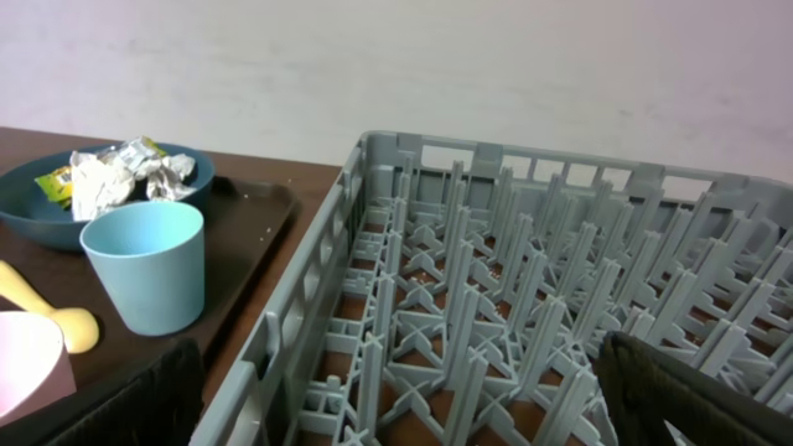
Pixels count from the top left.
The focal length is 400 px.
1. The spoon: nearer than 500 millimeters to the end effector's fingertips? (yes/no)
yes
